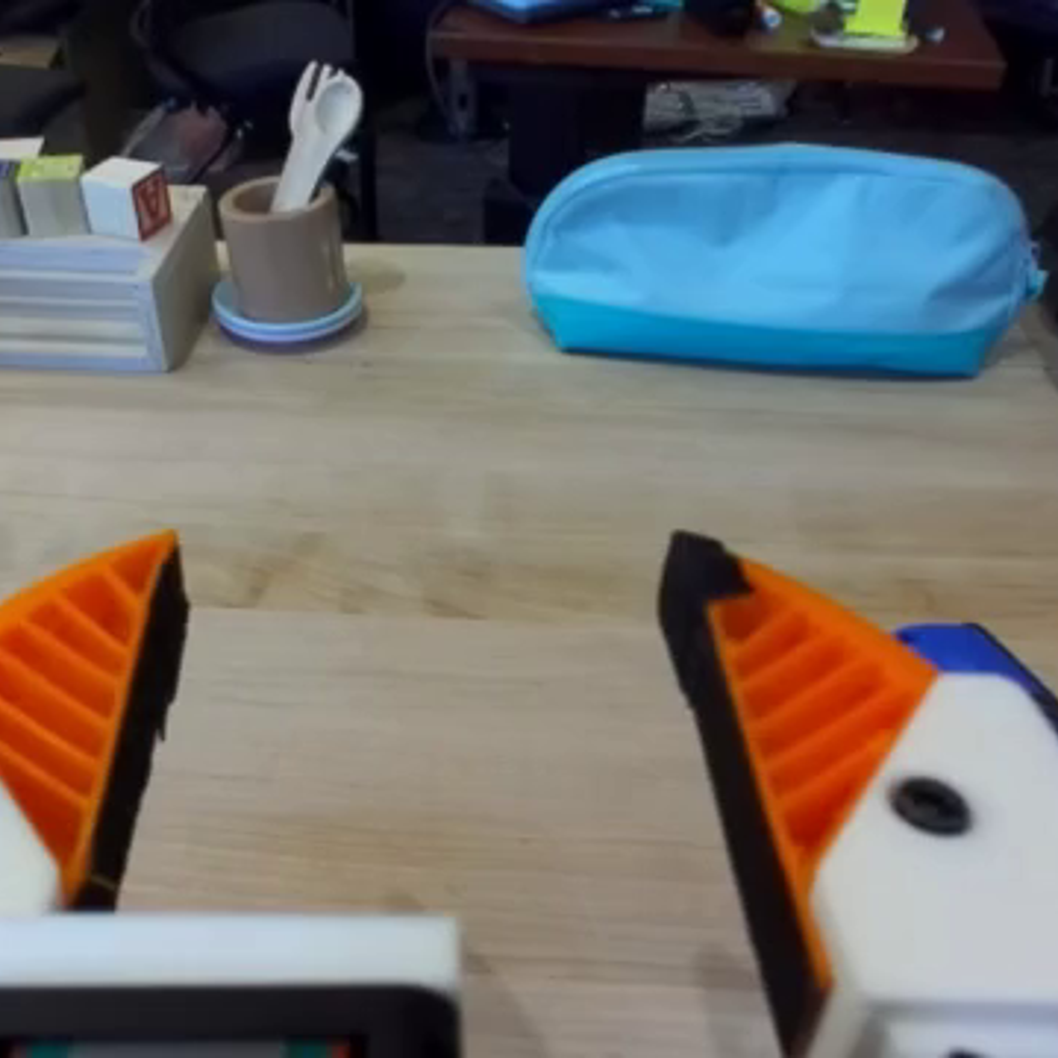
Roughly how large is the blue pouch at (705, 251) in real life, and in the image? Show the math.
True size ~ 23.8 cm
Edges: (527, 242), (1035, 269)
Size in the image = sqrt((1035 - 527)**2 + (269 - 242)**2) = 509 px
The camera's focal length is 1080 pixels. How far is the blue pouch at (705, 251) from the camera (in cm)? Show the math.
Distance = focal length * true size / size in the image = 1080 * 23.8 / 509 = 50.5 cm
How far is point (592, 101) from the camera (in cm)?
143.6
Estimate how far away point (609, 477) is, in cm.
46.6
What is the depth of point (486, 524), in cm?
44.3
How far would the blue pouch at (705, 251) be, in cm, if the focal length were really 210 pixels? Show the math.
Distance = focal length * true size / size in the image = 210 * 23.8 / 509 = 9.8 cm
